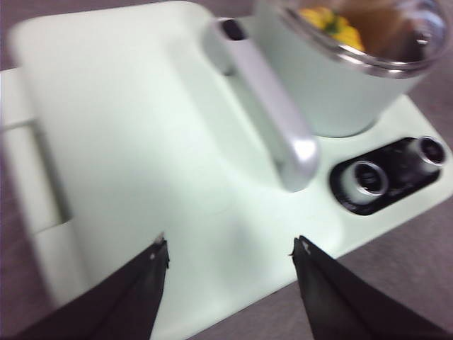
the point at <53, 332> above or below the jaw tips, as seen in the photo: Below.
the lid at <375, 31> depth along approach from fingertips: 21.1 cm.
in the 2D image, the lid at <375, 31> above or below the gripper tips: Above.
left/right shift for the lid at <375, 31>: 13.3 cm right.
